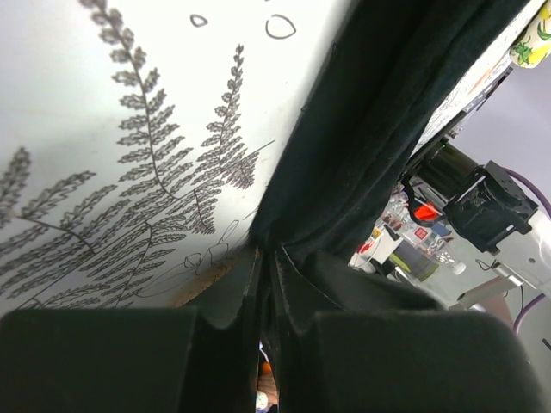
- end effector tip to the black fabric at (405,52) distance: 0.095 meters.
